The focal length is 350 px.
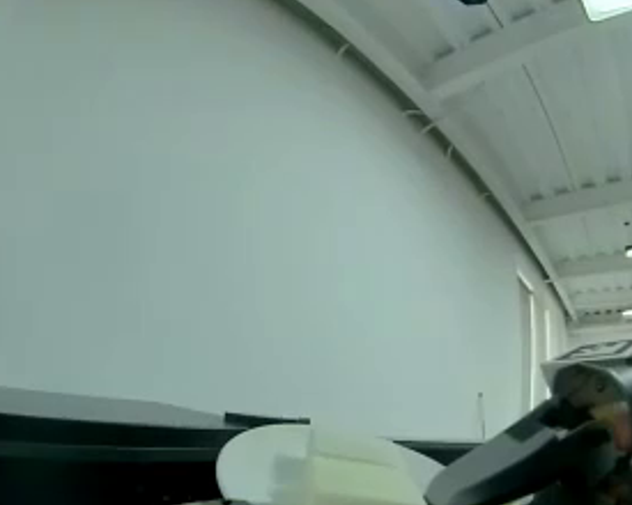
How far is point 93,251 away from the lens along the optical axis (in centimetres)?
71.6

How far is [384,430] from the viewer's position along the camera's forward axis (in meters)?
1.32

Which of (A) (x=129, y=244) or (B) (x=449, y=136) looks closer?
(A) (x=129, y=244)

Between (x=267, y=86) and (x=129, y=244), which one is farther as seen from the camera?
(x=267, y=86)

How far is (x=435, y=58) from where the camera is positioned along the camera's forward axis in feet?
6.41

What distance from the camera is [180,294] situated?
2.796 ft

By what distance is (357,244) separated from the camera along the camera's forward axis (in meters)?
1.43

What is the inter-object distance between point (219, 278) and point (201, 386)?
1.011 feet

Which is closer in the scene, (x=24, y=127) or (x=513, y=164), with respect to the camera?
(x=24, y=127)

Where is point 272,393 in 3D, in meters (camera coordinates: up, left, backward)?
(-0.423, 0.121, -0.980)

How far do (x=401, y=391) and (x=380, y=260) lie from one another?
0.57 metres

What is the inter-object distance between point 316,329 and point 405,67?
1.49 metres

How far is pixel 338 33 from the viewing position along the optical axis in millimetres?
1679

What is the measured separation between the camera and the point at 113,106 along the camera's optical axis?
0.85 metres

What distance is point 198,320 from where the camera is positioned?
2.853 ft

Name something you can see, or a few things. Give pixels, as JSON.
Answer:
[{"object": "plate", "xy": [260, 467]}]

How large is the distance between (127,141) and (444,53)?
180.7 cm

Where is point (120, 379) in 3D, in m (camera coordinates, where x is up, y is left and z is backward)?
(-0.287, 0.449, -0.678)
